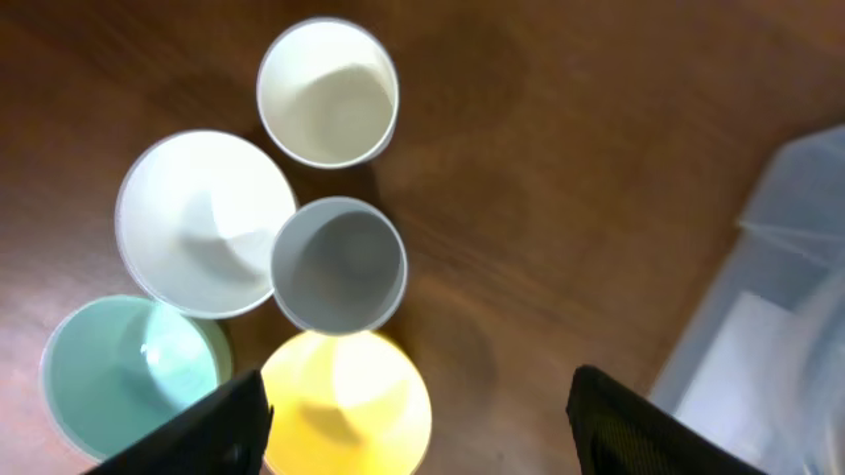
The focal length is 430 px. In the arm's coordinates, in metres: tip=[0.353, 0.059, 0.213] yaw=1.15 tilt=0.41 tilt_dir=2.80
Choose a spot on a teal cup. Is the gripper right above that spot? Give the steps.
Teal cup: pixel (136, 360)
Spot straight below the gripper: (432, 269)
Offset right in the image: about -0.230 m
Offset up in the image: about -0.077 m
Image right, in the arm's axes = (cos(yaw), sin(yaw)) = (cos(1.15), sin(1.15)) = (0.408, 0.913)
Image up, in the arm's axes = (-sin(yaw), cos(yaw)) = (-0.913, 0.408)
Move = offset right * image right + offset up * image up = -0.230 * (0.408, 0.913) + (-0.077) * (-0.913, 0.408) = (-0.024, -0.241) m
Goal = tip + move = (0.353, 0.059) + (-0.024, -0.241) = (0.329, -0.182) m
Length of the move = sqrt((-0.024)^2 + (-0.241)^2) = 0.242 m
Lined up (within 0.02 m)? 0.242 >= 0.02, so no
